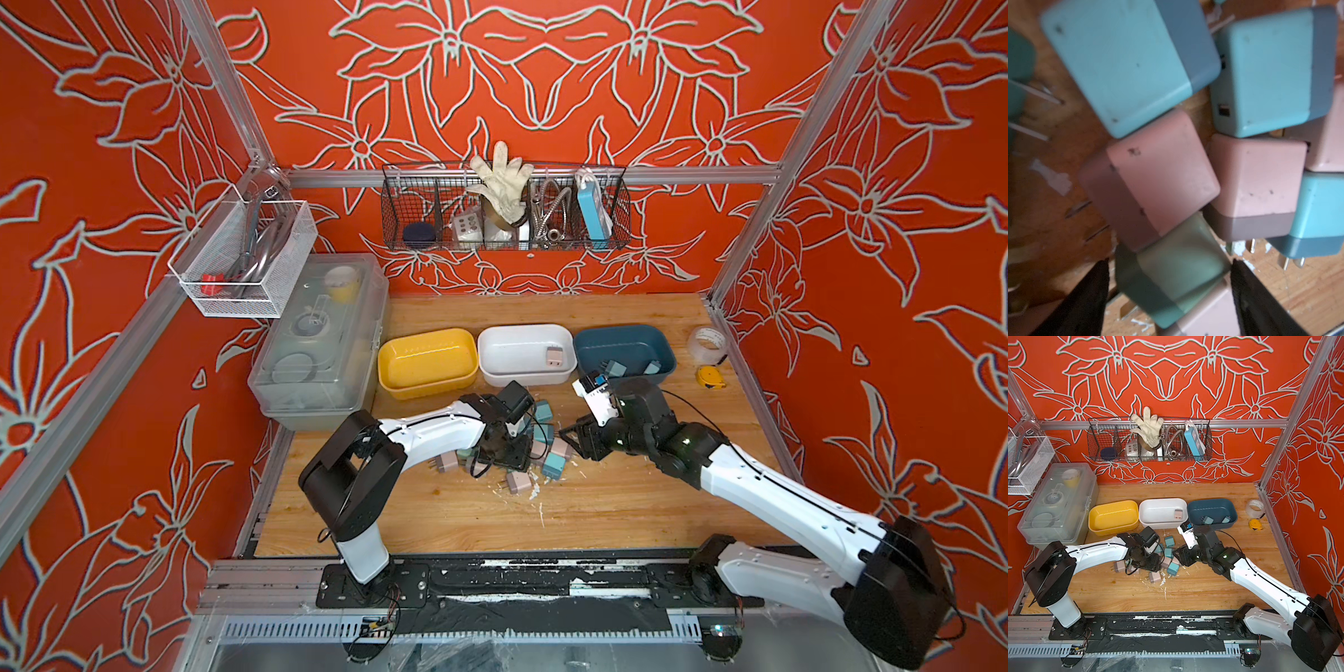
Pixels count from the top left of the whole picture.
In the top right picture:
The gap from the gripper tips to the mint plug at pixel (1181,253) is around 0.8 in.
